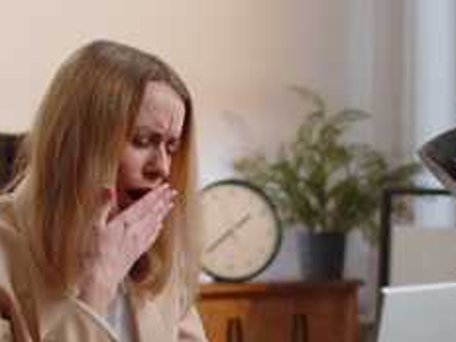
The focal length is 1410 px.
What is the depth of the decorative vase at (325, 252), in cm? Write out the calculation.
Endpoints: (322, 231), (322, 280)
Actual span ≈ 17.4 cm
Span in pixels = 280 − 231 = 49 px
Depth = focal length × actual span ÷ span in pixels = 1410 × 17.4 ÷ 49 = 500.7 cm
